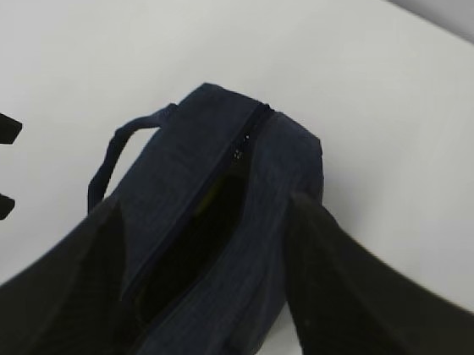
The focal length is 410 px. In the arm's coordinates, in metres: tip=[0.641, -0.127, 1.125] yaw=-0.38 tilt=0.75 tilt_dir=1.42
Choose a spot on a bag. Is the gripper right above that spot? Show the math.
Bag: at (119, 274)
Spot straight below the gripper: (262, 251)
Error right in the picture ≈ -0.021 m
Error up in the picture ≈ -0.013 m
Picture right, in the arm's axes = (cos(yaw), sin(yaw)) = (cos(-0.38), sin(-0.38)) = (0.929, -0.371)
Picture up, in the arm's axes = (-sin(yaw), cos(yaw)) = (0.371, 0.929)
Move = error right × picture right + error up × picture up = -0.021 × (0.929, -0.371) + (-0.013) × (0.371, 0.929) = (-0.024, -0.004) m
Target = tip + move = (0.641, -0.127) + (-0.024, -0.004) = (0.617, -0.131) m
Distance to move = √((-0.024)² + (-0.004)²) = 0.024 m
Lined up (within 0.02 m)? 0.024 ≥ 0.02, so no
